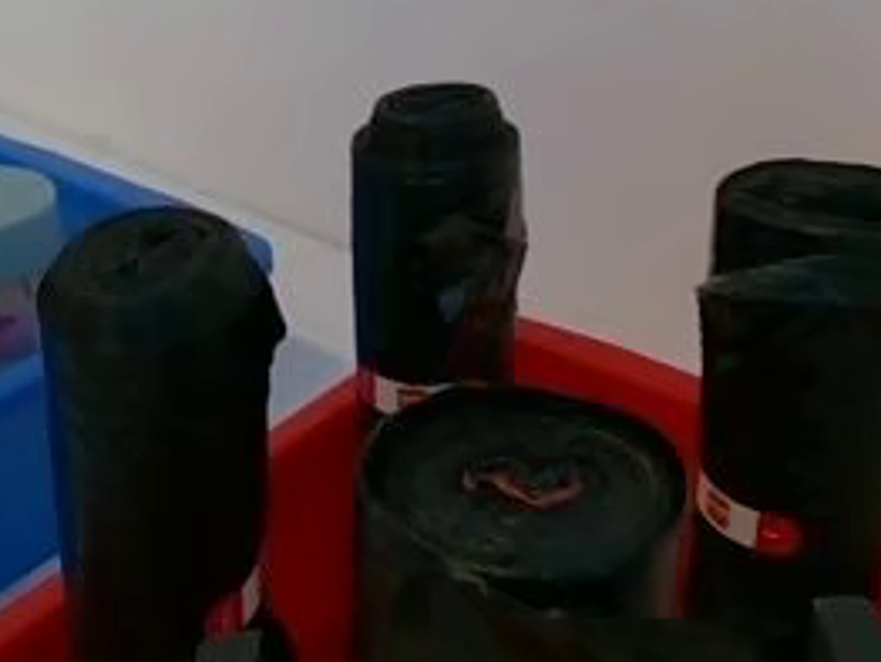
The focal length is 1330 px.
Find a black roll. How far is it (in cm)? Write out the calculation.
Pixel: (435, 156)
Edge pixels: (355, 240), (523, 233)
Span in the image = sqrt((523 - 355)^2 + (240 - 233)^2) = 168 px
Real span: about 4.0 cm
Depth = focal length * real span / span in the image = 1330 * 4.0 / 168 = 31.7 cm
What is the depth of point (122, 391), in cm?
22.5
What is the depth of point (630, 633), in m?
0.163
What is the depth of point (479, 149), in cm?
30.6
